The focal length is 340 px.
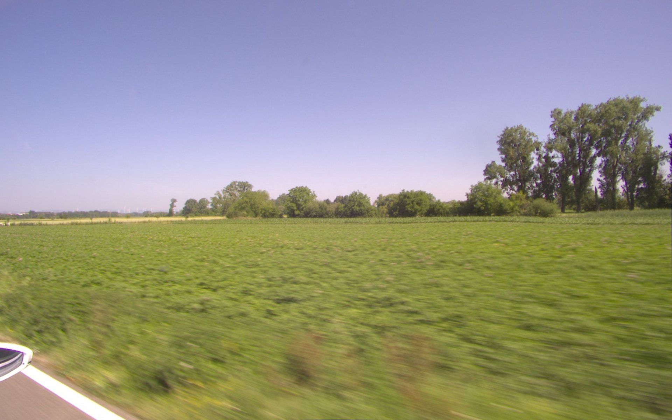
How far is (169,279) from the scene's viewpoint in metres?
8.83

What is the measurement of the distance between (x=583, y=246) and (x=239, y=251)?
15.3 m

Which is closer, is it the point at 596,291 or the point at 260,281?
the point at 596,291

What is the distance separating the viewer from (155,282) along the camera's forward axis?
8.79 m

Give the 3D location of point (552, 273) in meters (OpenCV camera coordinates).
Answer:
(5.67, 1.45, 9.03)

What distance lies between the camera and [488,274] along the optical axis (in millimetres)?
8550

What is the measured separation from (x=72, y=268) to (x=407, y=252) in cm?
1216

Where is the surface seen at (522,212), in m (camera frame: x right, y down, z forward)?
(42.91, -0.76, 79.38)

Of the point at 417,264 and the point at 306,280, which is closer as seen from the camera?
the point at 306,280

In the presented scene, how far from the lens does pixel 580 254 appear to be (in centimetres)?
1326

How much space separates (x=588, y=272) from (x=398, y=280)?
4.71m

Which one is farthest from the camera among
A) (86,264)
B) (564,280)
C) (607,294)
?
(86,264)

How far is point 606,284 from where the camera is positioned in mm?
7445

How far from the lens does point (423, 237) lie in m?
24.2

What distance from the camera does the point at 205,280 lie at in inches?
327

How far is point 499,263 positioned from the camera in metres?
10.4

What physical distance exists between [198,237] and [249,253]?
17060 millimetres

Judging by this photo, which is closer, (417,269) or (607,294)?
(607,294)

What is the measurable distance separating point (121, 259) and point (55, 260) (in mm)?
2283

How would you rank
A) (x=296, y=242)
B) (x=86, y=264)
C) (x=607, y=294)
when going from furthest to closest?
(x=296, y=242)
(x=86, y=264)
(x=607, y=294)

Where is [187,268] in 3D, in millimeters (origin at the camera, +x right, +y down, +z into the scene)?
(-4804, 1623, 11081)

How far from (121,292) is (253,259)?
5.95 metres

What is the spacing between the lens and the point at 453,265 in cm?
1059
